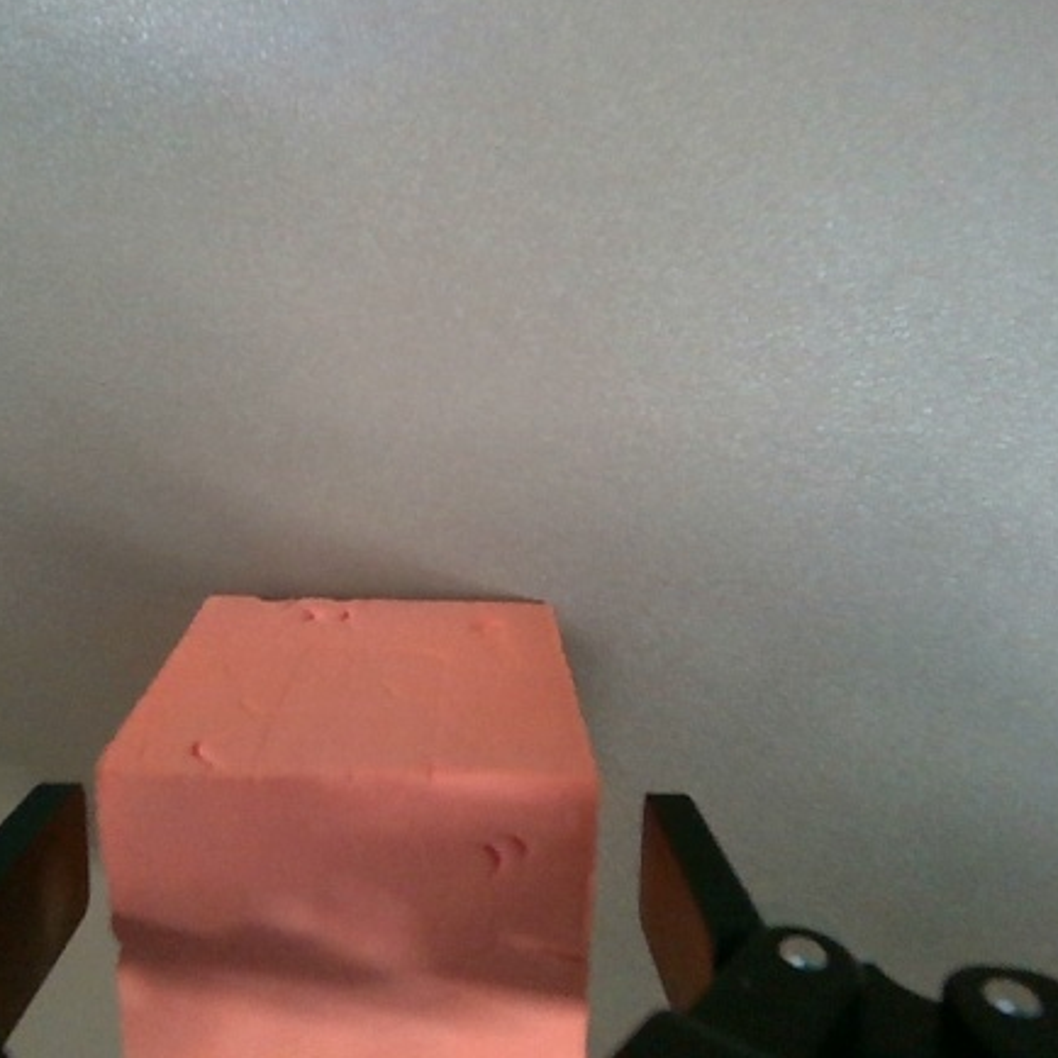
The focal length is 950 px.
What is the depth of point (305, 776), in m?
0.114
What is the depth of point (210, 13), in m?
0.148
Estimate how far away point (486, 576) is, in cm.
17.0
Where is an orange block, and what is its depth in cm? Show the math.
Position in the image: (349, 791)
Opposite edges: (101, 827), (593, 827)
Apparent size = 593 - 101 = 492 px
True size ≈ 6.0 cm
Depth = focal length × true size / apparent size = 950 × 6.0 / 492 = 11.6 cm
